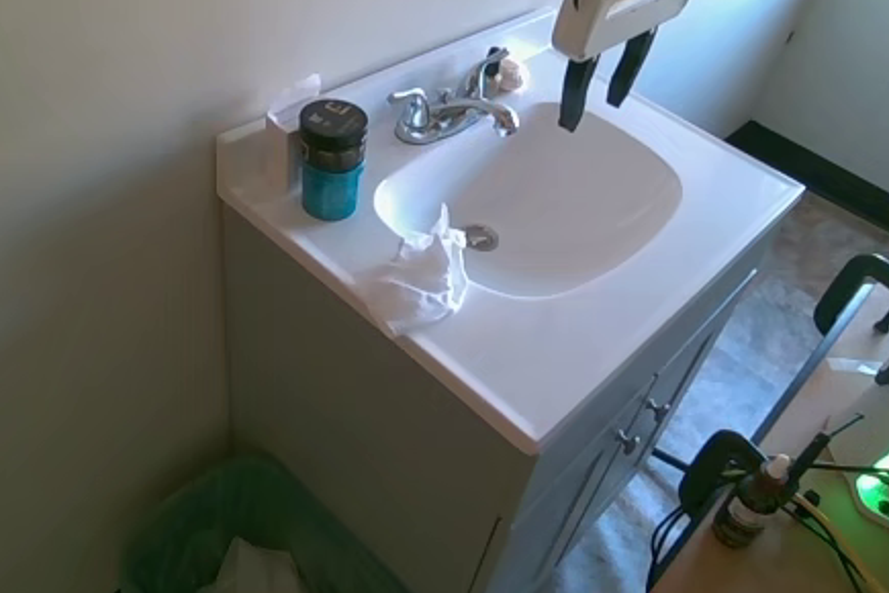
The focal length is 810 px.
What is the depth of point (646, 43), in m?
0.84
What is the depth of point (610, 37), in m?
0.76
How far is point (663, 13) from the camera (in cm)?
81.0
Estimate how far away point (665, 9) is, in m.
0.81
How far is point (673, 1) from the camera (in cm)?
81.2
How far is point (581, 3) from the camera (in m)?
0.71
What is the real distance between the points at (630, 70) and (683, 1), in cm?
8.5
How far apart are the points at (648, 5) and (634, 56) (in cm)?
7.9
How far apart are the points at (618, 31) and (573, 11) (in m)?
0.07
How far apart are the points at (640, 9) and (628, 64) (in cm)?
9.5
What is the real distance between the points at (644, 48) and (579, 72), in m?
0.10
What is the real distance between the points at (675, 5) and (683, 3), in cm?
1.7
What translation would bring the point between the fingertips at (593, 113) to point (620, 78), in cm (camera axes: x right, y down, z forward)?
3.0, -3.8, 0.7
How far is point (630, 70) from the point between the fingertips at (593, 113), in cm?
5.8
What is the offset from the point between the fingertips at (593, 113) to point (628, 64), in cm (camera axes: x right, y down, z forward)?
3.5, -5.1, -0.8
